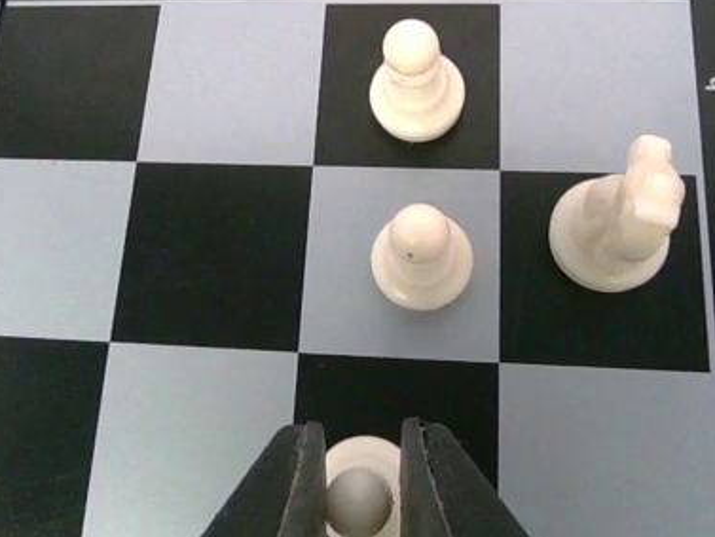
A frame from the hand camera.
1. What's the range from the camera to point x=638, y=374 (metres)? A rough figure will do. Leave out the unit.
0.11
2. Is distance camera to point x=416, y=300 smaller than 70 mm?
No.
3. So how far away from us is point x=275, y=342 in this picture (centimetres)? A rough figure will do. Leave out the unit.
12
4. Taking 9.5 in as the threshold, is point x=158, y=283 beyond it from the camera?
No.
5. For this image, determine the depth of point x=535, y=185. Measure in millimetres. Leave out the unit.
122
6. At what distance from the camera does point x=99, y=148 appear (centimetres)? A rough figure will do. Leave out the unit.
13
